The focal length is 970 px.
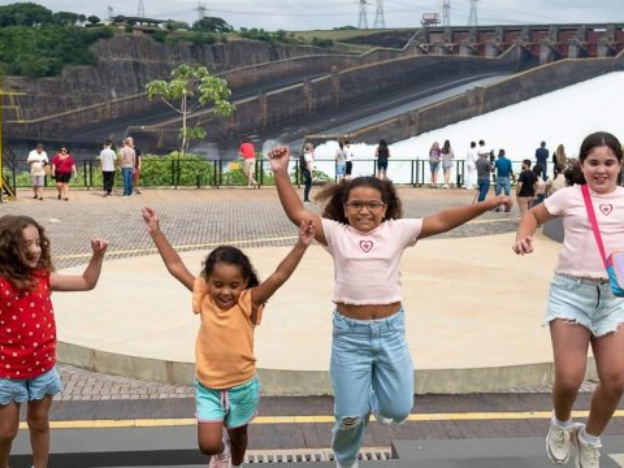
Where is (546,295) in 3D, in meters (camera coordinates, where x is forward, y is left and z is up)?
(10.99, -2.68, -0.71)

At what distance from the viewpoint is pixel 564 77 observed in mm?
63885

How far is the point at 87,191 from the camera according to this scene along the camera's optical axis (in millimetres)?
27156

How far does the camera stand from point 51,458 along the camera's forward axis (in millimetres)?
4977

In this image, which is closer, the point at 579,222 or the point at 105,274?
the point at 579,222

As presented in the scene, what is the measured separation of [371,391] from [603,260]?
126 centimetres

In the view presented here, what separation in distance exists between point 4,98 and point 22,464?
173ft

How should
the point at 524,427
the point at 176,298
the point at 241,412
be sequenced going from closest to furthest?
the point at 241,412 < the point at 524,427 < the point at 176,298

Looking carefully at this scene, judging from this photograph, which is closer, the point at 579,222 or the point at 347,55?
the point at 579,222

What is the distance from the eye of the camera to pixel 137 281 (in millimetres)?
11566

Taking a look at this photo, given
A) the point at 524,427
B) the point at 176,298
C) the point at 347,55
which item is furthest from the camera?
the point at 347,55

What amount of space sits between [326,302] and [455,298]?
1.45m

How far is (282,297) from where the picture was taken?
34.6 ft

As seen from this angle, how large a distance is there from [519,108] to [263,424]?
2141 inches

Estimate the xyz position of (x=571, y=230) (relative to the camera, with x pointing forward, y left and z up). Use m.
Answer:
(4.66, -1.26, 0.02)

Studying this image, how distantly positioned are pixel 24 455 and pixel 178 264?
1.38 meters

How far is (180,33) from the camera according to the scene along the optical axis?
6978cm

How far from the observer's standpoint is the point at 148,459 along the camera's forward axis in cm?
504

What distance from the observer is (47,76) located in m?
57.7

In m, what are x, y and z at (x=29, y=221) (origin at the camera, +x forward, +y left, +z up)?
(4.33, 1.24, 0.05)

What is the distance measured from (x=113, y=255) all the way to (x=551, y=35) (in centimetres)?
6325

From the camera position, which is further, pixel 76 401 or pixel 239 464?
pixel 76 401

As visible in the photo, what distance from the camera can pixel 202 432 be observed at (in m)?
4.20
